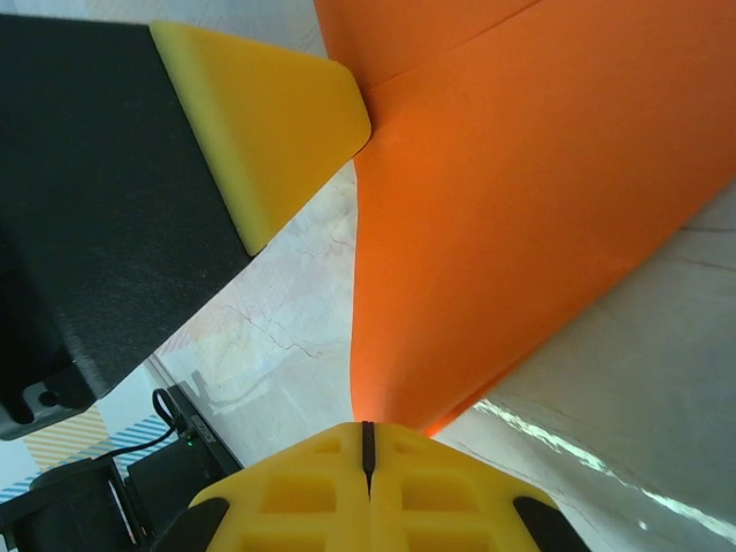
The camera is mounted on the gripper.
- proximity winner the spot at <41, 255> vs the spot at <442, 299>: The spot at <41, 255>.
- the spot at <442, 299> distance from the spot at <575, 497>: 4.5 centimeters.
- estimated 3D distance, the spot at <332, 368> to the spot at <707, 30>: 12.5 centimeters.
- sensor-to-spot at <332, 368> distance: 14.9 centimeters.
